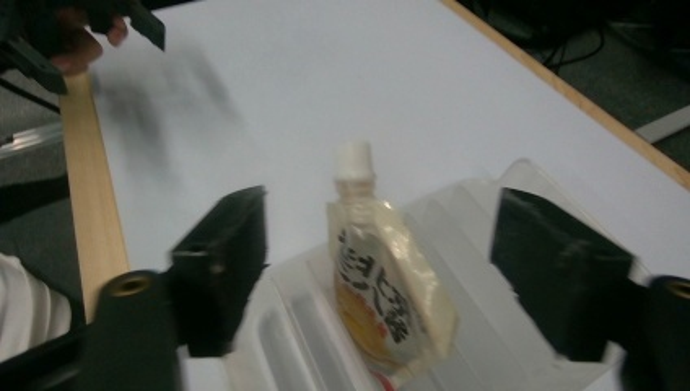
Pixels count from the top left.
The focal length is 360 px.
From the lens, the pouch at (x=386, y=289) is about 161mm away.
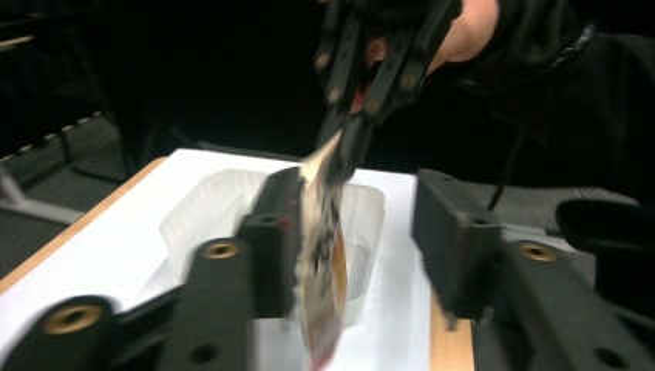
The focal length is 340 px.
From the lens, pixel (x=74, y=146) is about 2002mm away.
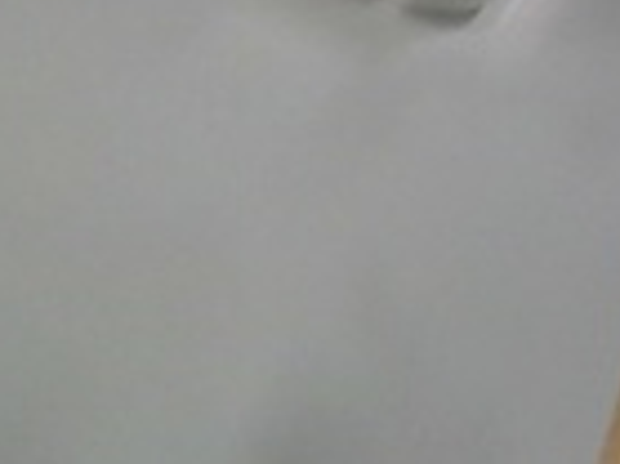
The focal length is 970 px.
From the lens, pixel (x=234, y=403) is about 205mm away.
